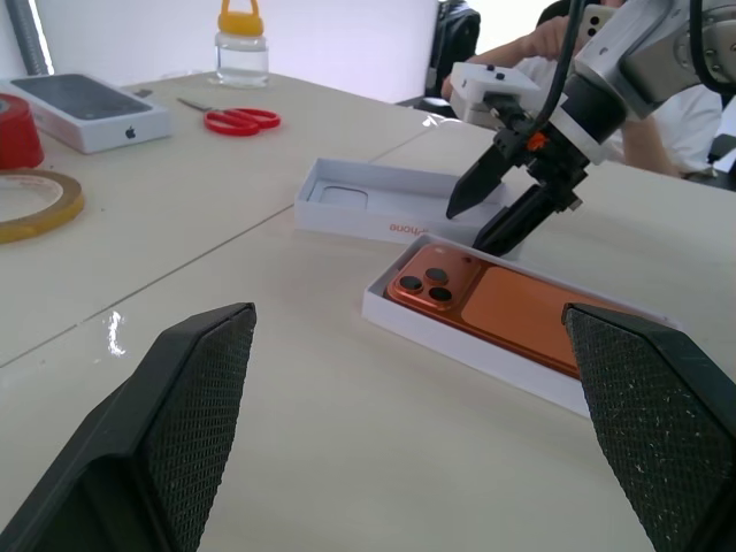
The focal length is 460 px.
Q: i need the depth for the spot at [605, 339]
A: 0.09 m
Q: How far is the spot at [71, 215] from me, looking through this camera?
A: 0.34 m
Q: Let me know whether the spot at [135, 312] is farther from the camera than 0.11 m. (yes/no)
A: yes
